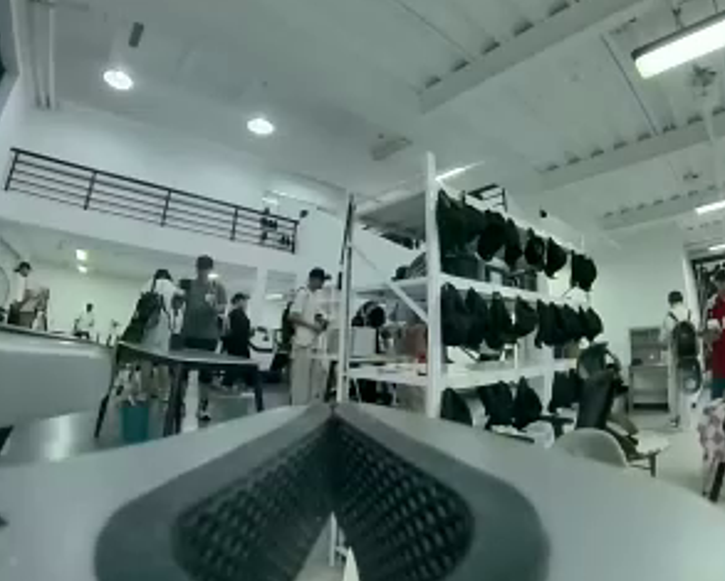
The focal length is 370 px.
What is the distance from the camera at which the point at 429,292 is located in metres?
1.532

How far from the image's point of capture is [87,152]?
213.38 inches

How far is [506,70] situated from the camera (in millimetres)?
1919

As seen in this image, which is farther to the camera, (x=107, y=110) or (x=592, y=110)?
(x=107, y=110)

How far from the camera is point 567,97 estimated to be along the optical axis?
7.968 ft

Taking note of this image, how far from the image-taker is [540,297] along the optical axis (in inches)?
84.24

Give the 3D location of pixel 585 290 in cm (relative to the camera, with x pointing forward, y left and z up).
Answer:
(274.8, -173.6, -5.1)

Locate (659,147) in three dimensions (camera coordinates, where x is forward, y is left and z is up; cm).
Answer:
(280.8, -277.9, 118.7)

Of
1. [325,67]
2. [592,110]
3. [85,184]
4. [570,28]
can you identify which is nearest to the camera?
[570,28]

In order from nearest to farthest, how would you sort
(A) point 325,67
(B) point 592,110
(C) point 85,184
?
(A) point 325,67
(B) point 592,110
(C) point 85,184

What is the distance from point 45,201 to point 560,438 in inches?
295.53

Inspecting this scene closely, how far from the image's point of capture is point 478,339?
162.4 centimetres

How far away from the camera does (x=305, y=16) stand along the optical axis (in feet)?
5.660

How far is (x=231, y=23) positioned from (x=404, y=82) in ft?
4.173

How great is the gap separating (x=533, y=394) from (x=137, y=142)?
7.299 m

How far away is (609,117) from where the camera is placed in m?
2.639

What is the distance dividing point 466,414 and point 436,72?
6.866 ft

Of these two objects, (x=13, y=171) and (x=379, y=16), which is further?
(x=13, y=171)

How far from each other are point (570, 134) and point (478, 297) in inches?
92.49

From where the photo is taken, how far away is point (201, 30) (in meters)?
1.576

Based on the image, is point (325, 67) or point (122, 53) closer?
point (325, 67)

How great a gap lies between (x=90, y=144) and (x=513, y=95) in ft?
22.727

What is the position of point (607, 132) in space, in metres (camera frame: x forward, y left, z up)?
(2.857, -2.241, 1.324)
